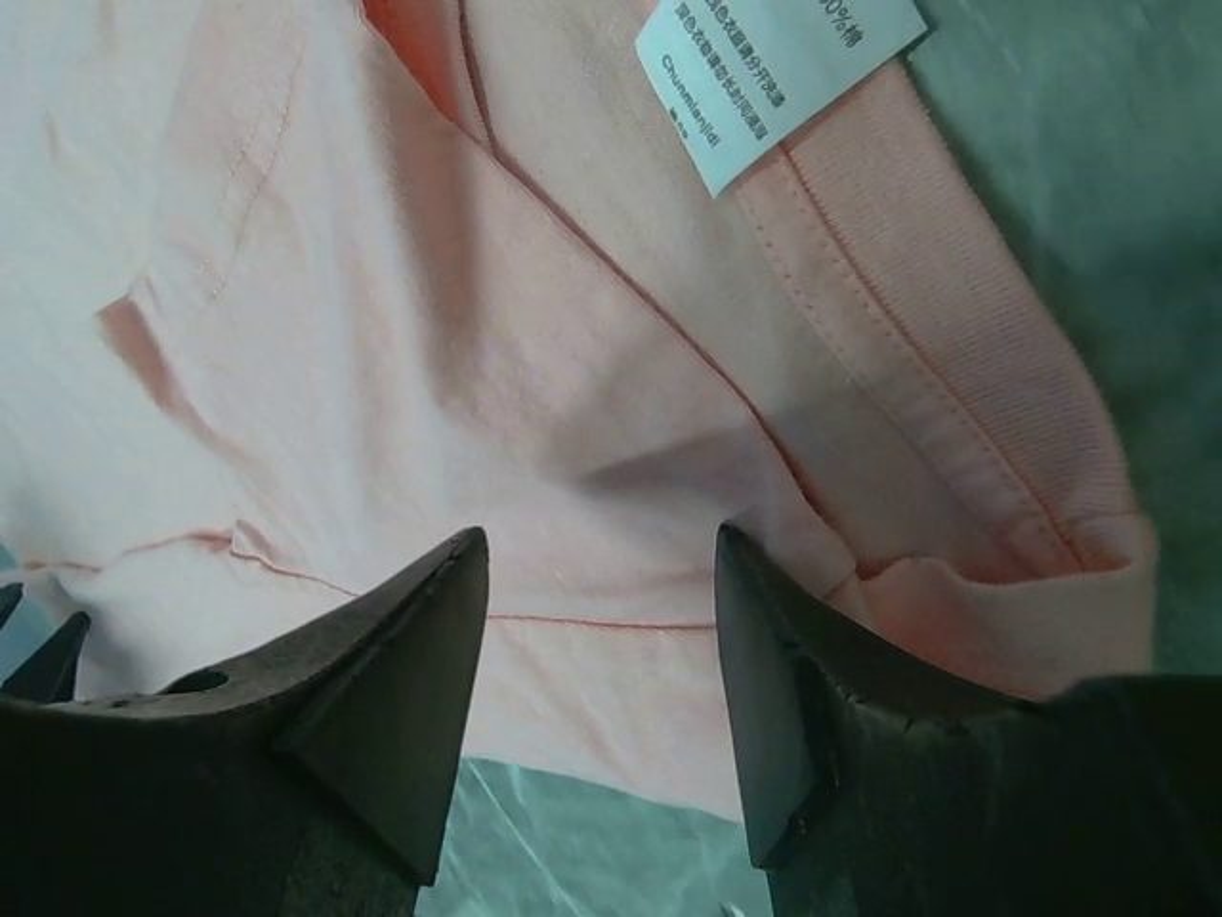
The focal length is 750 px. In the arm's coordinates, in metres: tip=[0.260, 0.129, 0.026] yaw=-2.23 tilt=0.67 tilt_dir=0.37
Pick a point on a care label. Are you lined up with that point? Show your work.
Care label: at (774, 77)
Going straight down, the gripper lands at: (634, 517)
Offset right in the picture ≈ 0.022 m
Offset up in the picture ≈ 0.084 m
Picture right, in the arm's axes = (cos(yaw), sin(yaw)) = (cos(-2.23), sin(-2.23)) = (-0.612, -0.790)
Picture up, in the arm's axes = (-sin(yaw), cos(yaw)) = (0.790, -0.612)
Move = offset right × picture right + offset up × picture up = 0.022 × (-0.612, -0.790) + 0.084 × (0.790, -0.612) = (0.053, -0.069) m
Target = tip + move = (0.260, 0.129) + (0.053, -0.069) = (0.313, 0.060) m
Distance to move = √(0.053² + (-0.069)²) = 0.087 m
Lined up (within 0.02 m)? 0.087 ≥ 0.02, so no
